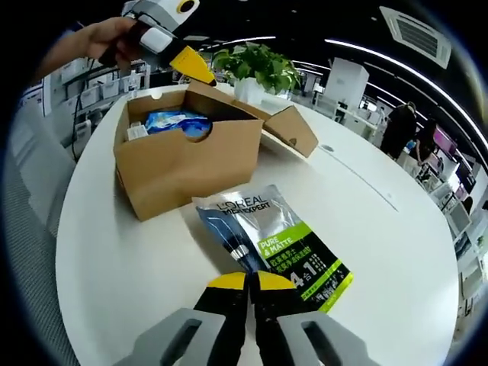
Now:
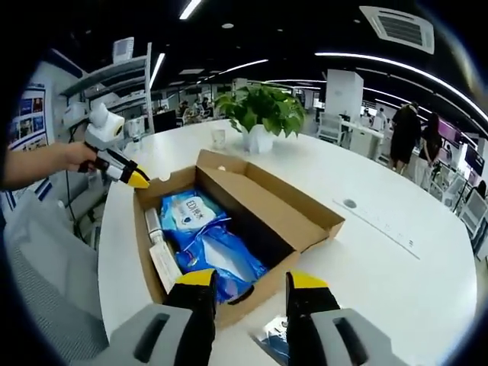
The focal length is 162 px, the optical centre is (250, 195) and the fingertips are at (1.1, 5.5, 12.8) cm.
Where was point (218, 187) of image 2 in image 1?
[203, 99]
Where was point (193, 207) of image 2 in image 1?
[176, 119]
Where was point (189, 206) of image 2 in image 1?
[172, 119]
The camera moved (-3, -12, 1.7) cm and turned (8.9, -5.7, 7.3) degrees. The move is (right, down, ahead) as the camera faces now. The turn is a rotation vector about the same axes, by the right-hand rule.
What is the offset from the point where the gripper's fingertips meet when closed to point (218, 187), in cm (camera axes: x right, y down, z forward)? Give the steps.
Same point in image 1: (203, 99)
Lens distortion: too large to triangulate
Depth ≈ 27.9 cm
Right of the camera ≈ -5.6 cm
Down from the camera ≈ -1.5 cm
Offset = (right, down, depth) - fingertips = (-5.6, -1.5, 27.9) - (1.1, 5.5, 12.8) = (-6.7, -7.0, 15.1) cm
Between the fingers? no
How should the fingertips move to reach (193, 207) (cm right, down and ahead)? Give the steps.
Same point in image 1: (176, 119)
Lens distortion: too large to triangulate
Depth ≈ 30.6 cm
Right of the camera ≈ -11.4 cm
Down from the camera ≈ 2.4 cm
Offset = (right, down, depth) - fingertips = (-11.4, 2.4, 30.6) - (1.1, 5.5, 12.8) = (-12.5, -3.1, 17.8) cm
Between the fingers? no
